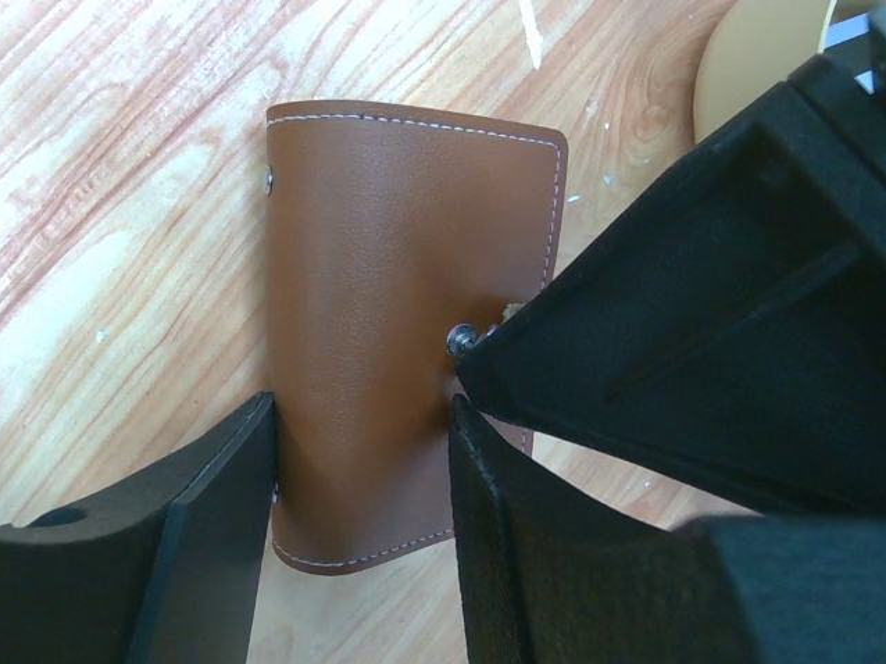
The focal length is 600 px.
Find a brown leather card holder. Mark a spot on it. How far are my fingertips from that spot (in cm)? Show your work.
Where the fingertips would meet: at (358, 408), depth: about 14.9 cm
Brown leather card holder: at (418, 191), depth: about 13.0 cm
Ahead = object depth - fingertip depth = 13.0 - 14.9 = -1.9 cm
Right of the fingertips: about 1.4 cm
Down from the fingertips: about -5.0 cm
Total distance = sqrt(ahead^2 + right^2 + down^2) = sqrt((-1.9)^2 + 1.4^2 + (-5.0)^2) = 5.5 cm
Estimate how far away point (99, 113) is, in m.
0.13
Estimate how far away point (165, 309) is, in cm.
14.2
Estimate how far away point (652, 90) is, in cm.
18.8
